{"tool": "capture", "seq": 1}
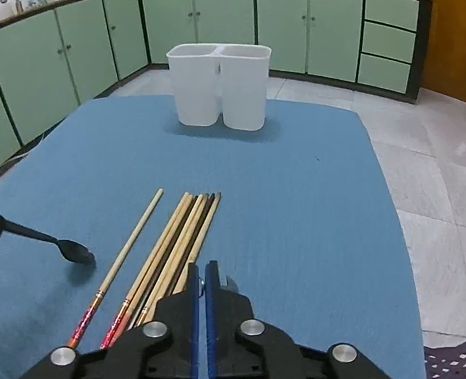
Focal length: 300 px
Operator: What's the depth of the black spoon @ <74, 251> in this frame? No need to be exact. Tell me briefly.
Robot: About 248 mm from the camera.
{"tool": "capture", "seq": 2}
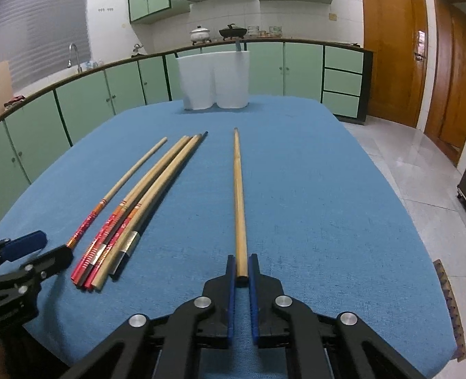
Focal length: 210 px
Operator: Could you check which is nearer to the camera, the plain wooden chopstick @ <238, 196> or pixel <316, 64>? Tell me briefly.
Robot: The plain wooden chopstick @ <238, 196>, by the look of it.
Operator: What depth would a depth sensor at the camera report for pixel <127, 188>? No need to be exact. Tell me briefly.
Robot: Depth: 214 mm.
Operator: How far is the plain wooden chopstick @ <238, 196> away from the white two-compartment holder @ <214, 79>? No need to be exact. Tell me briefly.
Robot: ~321 mm
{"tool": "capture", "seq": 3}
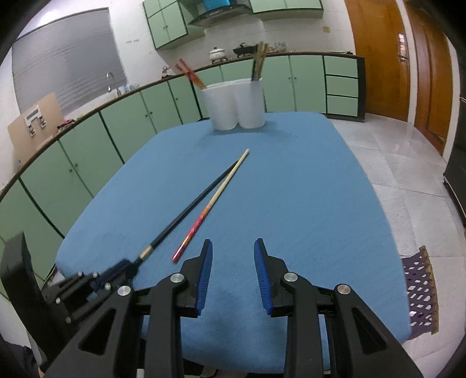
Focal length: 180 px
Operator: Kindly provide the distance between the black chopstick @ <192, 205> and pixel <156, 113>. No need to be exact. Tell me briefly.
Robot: 1834 mm or so.
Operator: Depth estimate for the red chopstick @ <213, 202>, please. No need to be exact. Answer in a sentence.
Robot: I'd say 246 mm.
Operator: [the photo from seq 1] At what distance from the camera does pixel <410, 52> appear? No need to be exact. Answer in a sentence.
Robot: It's 1576 mm away.
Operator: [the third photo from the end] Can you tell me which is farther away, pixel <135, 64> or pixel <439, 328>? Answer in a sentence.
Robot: It's pixel <135, 64>.
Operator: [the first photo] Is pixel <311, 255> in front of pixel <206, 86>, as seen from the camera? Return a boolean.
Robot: true
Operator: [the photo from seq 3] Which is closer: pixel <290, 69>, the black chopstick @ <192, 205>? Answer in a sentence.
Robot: Pretty sure it's the black chopstick @ <192, 205>.
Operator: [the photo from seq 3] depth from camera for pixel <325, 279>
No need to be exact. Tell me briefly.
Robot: Somewhere near 137 mm.
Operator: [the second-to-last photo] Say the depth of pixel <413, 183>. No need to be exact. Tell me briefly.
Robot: Around 985 mm.
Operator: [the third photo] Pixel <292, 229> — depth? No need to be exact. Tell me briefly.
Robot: Maybe 188 mm.
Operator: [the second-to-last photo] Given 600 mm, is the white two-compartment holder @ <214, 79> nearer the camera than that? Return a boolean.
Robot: true
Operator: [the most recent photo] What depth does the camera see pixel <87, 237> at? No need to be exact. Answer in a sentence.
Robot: It's roughly 249 mm from the lens.
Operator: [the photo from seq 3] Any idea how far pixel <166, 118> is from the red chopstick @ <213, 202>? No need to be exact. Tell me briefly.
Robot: 1924 mm or so.
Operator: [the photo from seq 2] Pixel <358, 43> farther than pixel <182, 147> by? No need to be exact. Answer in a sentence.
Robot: That's about 1370 mm.
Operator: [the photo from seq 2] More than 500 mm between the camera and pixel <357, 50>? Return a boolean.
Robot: true
